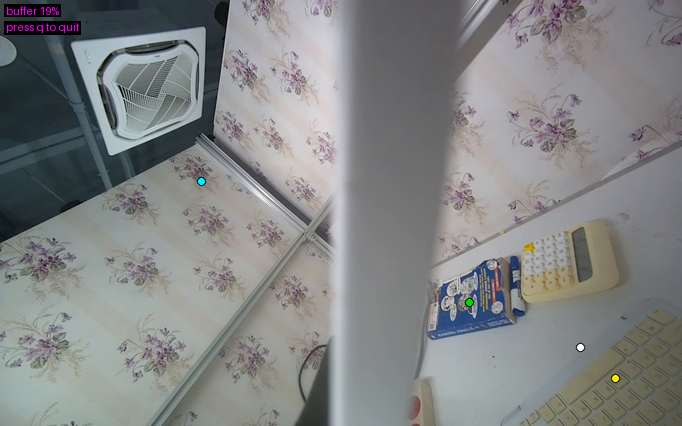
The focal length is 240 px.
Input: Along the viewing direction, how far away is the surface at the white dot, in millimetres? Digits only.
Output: 324
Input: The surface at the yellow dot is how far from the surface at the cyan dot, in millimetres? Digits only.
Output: 1100
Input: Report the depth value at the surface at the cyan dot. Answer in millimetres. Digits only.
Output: 908
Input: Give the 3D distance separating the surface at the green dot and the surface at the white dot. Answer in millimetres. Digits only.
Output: 190
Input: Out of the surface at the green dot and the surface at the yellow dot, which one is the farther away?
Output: surface at the green dot
